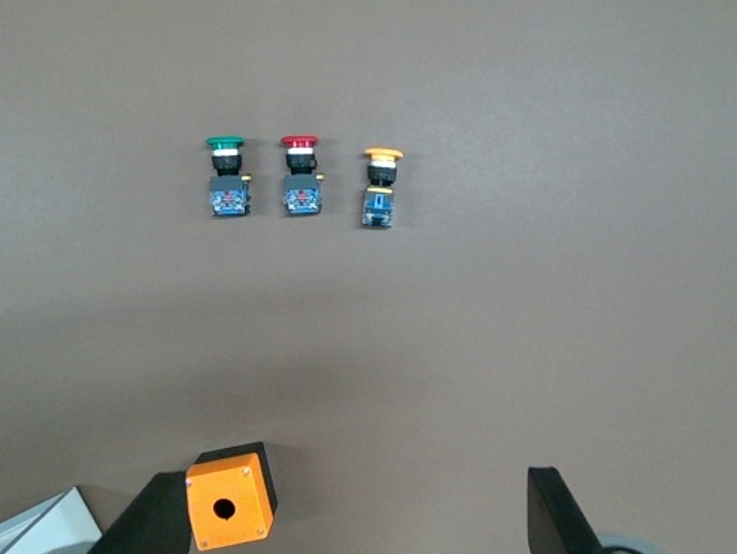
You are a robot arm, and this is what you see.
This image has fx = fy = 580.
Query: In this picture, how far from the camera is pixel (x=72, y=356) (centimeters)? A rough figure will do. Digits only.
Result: 63
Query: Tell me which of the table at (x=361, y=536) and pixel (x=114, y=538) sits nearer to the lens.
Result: pixel (x=114, y=538)
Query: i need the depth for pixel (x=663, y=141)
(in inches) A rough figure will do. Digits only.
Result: 23
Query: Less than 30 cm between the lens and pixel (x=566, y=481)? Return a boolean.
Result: false
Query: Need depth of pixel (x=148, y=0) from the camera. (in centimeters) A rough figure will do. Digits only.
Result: 58
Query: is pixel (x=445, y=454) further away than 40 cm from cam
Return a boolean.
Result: true
